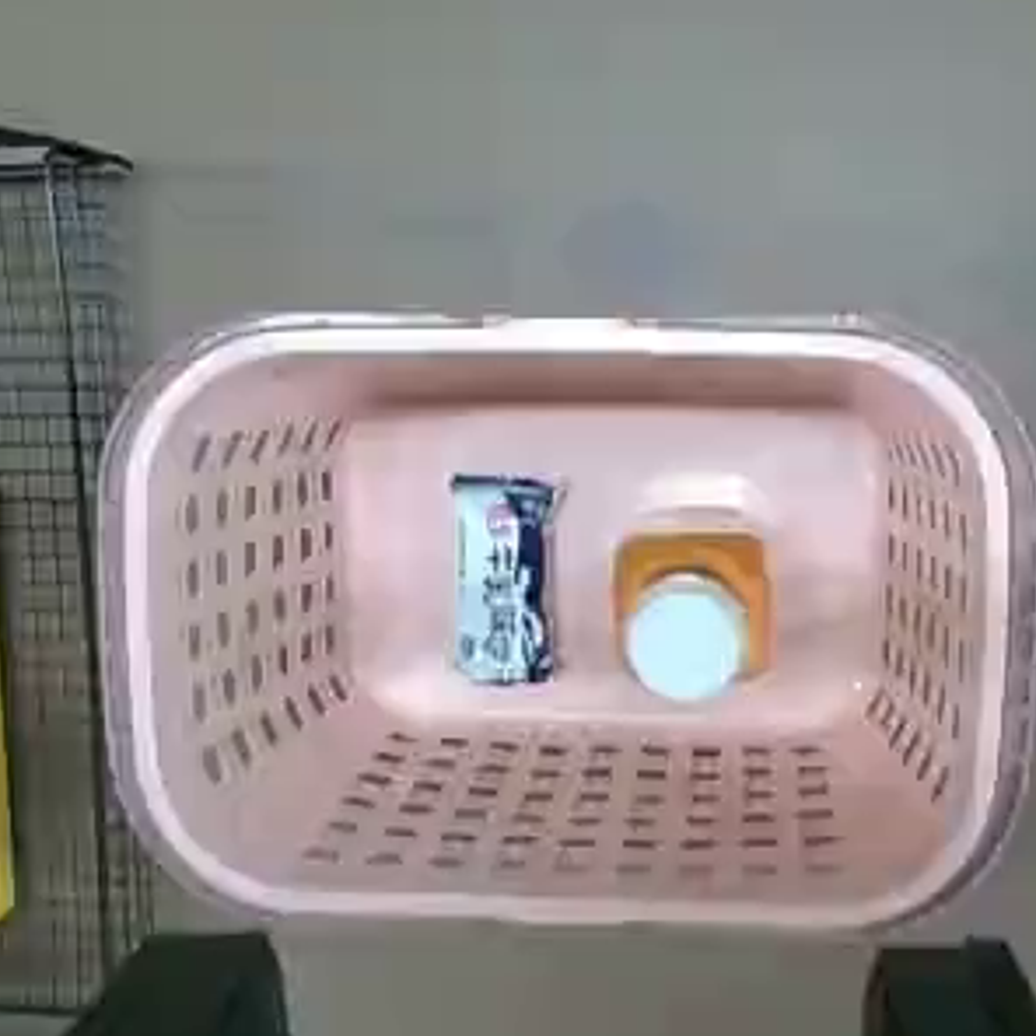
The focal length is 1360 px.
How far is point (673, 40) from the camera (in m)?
0.573
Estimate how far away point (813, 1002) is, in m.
0.620
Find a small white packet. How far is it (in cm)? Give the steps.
Position in the image: (502, 582)
Endpoints: (505, 477), (505, 684)
Size in the image = 684 − 477 = 207 px
Actual size ≈ 8.9 cm
Depth = focal length × actual size / size in the image = 1360 × 8.9 / 207 = 58.5 cm
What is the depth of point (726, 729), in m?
0.600
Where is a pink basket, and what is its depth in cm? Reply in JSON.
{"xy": [561, 817], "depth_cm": 52.1}
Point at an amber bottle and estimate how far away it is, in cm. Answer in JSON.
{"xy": [691, 624], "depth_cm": 43.7}
